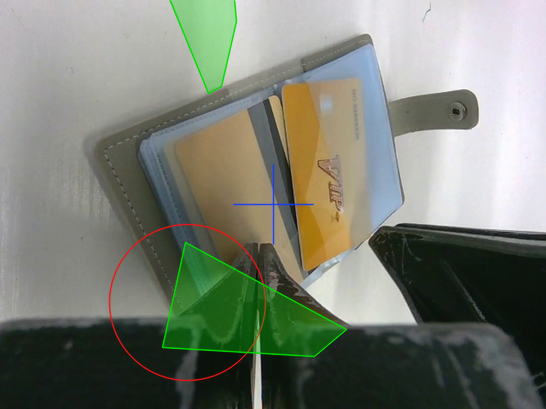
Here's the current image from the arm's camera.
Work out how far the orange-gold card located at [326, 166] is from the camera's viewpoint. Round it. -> 0.17 m
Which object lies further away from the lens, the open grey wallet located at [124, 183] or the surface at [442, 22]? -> the surface at [442, 22]
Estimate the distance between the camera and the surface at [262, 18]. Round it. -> 0.16 m
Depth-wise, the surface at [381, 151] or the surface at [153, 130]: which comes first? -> the surface at [153, 130]
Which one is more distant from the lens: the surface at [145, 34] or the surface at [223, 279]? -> the surface at [145, 34]
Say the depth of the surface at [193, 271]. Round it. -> 0.13 m
